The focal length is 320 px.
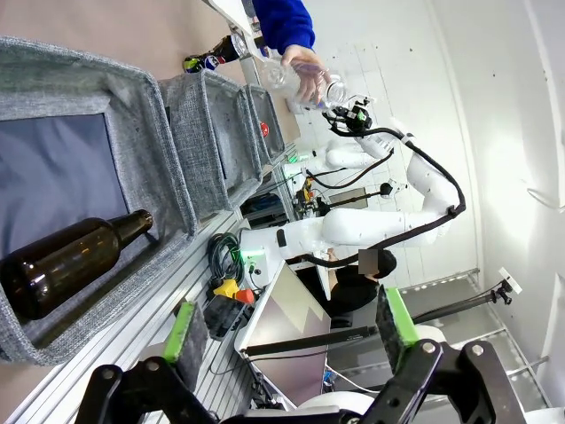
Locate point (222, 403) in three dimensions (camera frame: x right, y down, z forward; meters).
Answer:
(-0.142, 0.451, 0.658)

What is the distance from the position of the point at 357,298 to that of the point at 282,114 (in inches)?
57.86

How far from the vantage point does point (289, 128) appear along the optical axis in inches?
89.49

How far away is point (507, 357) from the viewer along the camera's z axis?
2.194 m

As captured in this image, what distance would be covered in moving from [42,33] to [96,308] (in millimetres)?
311

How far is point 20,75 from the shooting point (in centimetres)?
20.0

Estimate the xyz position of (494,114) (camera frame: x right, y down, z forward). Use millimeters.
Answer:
(1841, -851, 2279)

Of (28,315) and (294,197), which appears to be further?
(294,197)

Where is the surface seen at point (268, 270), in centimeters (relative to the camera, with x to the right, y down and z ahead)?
(-4.5, 18.8, 101.5)

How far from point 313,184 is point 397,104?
4.664ft

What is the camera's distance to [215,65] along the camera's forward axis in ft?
2.071

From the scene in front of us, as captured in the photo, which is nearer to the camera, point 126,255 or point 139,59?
point 126,255

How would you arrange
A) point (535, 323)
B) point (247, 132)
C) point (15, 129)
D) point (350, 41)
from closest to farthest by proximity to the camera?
1. point (15, 129)
2. point (247, 132)
3. point (535, 323)
4. point (350, 41)

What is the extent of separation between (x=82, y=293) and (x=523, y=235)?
2956 mm

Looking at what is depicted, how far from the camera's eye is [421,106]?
10.014 feet

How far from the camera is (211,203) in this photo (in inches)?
17.90

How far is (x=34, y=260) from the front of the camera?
192 millimetres

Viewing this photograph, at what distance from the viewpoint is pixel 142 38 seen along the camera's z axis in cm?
46.7

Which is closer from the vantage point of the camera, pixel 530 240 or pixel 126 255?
pixel 126 255

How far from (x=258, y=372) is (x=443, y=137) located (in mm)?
3182

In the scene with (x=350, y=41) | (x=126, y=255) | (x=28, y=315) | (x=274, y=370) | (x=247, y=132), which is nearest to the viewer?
(x=28, y=315)

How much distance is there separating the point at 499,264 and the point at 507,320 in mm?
603

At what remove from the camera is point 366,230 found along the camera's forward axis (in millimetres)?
861
